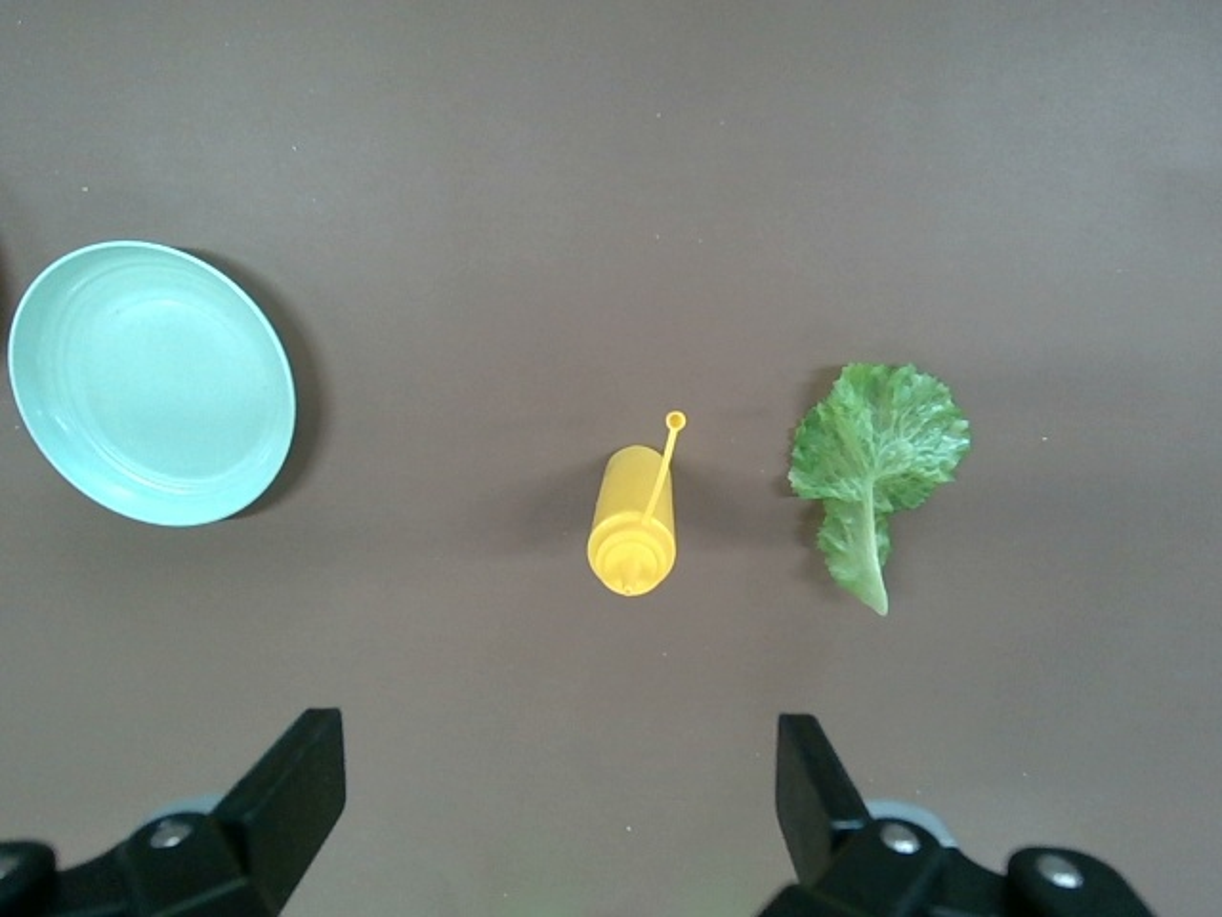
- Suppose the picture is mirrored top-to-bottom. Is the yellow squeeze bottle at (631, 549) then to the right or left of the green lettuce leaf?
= left
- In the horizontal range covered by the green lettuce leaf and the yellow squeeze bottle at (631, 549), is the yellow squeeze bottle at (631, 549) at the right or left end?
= left
